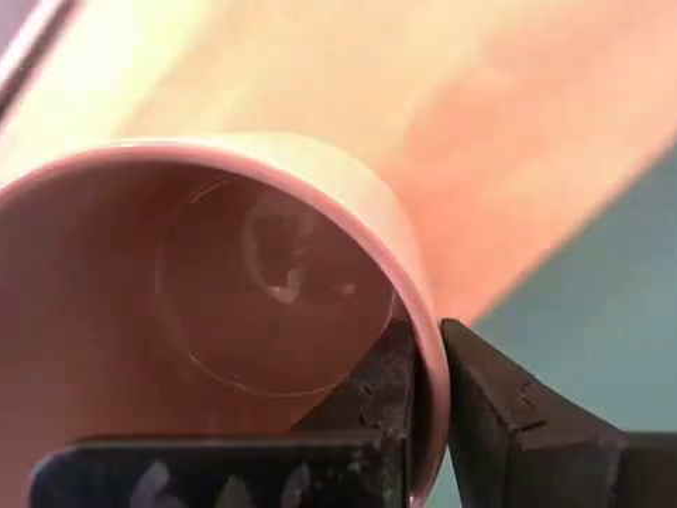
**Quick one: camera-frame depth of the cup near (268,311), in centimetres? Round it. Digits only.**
15

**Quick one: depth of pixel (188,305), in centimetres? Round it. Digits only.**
15

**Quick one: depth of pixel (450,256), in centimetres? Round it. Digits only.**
17

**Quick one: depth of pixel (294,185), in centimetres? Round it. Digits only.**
7

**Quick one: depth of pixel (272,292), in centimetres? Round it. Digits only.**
15

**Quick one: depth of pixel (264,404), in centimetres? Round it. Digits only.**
15

